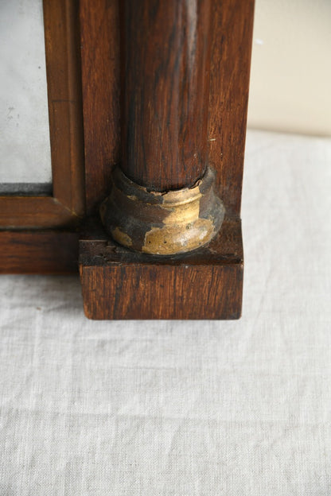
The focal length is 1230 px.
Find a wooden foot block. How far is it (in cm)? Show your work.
Location: (164, 280)
Edge pixels: (83, 283), (242, 277)
Apparent size = √((242 − 83)² + (283 − 277)²) = 159 px
Actual size ≈ 7.4 cm
Depth = focal length × actual size / apparent size = 1230 × 7.4 / 159 = 57.2 cm
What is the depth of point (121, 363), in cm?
57.1
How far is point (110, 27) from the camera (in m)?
0.54
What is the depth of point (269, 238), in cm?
63.8
